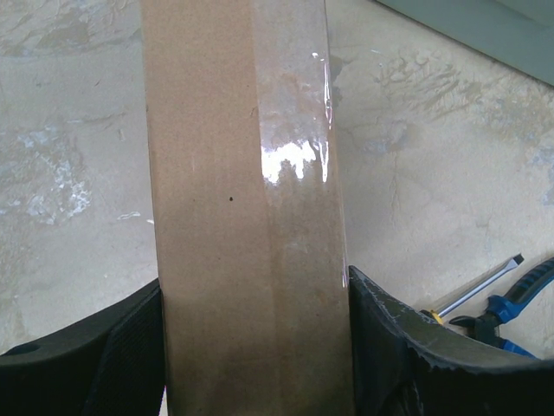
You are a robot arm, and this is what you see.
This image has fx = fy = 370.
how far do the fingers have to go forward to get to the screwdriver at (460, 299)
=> 2.9 in
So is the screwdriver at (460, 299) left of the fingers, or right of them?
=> Right
